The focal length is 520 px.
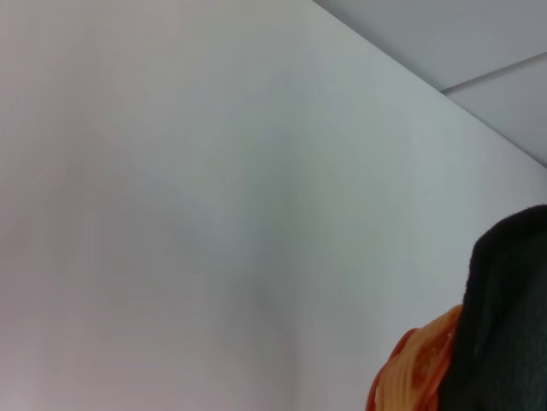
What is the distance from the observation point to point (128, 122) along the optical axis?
297mm

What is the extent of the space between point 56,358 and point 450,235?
366mm

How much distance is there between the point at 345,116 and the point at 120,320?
0.238 metres

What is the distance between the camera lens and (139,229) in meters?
0.290

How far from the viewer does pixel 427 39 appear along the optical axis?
45.5 centimetres

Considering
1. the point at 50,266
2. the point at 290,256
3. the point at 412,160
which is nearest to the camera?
the point at 50,266

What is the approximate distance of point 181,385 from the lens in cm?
29.0

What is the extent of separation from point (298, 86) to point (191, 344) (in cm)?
20.2

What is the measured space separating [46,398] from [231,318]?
110 millimetres

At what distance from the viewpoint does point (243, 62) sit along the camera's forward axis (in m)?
0.358

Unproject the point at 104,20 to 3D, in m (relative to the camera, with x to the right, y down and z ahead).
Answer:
(-0.095, -0.109, 0.300)

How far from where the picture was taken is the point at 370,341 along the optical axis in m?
0.398

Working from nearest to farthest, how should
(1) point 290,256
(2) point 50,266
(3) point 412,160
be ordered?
(2) point 50,266 < (1) point 290,256 < (3) point 412,160

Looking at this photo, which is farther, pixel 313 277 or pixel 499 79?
pixel 499 79

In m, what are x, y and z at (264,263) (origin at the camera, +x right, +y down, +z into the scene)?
(-0.005, 0.034, 0.342)

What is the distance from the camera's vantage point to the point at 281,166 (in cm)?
36.5

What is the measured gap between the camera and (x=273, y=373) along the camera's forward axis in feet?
1.090

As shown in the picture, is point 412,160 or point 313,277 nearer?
point 313,277

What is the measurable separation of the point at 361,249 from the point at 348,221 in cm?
2.5

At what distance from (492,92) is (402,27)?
0.154 m

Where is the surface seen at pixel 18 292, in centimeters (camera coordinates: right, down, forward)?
(-12.0, 3.8, 24.9)

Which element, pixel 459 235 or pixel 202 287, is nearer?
pixel 202 287

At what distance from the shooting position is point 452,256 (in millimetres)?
491
